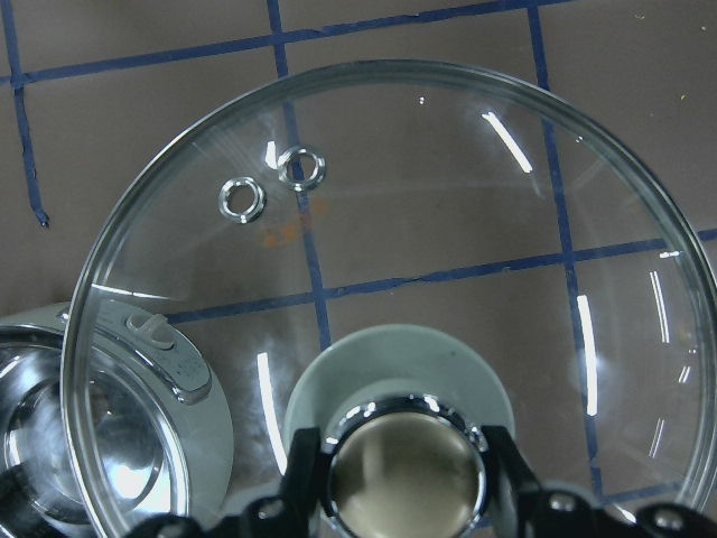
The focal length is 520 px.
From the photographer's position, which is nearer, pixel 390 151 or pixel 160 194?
pixel 160 194

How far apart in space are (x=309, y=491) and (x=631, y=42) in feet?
1.675

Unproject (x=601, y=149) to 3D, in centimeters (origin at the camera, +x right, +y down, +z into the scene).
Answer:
(8.9, -4.4, 19.5)

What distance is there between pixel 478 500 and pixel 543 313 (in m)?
0.376

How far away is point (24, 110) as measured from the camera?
0.472 m

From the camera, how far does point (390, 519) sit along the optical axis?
0.435 ft

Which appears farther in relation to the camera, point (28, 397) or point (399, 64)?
point (28, 397)

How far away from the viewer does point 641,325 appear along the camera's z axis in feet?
1.536

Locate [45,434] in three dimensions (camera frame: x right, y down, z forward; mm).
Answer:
(-271, 143, 436)

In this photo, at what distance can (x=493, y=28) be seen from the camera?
18.76 inches

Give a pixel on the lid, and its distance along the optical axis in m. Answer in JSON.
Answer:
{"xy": [448, 202], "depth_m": 0.476}

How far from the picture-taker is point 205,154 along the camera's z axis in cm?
20.4

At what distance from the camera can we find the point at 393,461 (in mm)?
135

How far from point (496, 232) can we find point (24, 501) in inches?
18.86

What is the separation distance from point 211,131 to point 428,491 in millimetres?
150

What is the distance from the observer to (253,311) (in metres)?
0.469

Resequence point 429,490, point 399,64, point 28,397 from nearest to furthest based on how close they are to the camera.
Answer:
point 429,490 → point 399,64 → point 28,397

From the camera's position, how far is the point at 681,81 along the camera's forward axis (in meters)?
0.480
